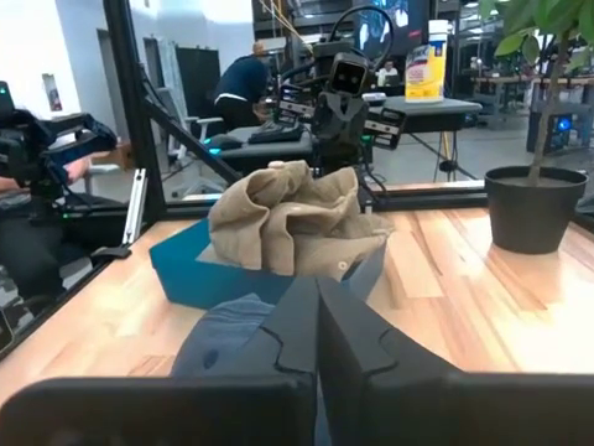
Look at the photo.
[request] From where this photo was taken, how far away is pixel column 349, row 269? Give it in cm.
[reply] 38.6 cm
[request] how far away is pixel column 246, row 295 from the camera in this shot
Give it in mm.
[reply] 427 mm
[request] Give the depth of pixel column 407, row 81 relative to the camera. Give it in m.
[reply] 1.107 m
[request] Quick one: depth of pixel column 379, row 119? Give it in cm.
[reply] 57.9 cm
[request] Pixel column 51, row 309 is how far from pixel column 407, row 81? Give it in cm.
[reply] 100.0 cm
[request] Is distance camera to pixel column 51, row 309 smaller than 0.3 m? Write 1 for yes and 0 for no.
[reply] 0
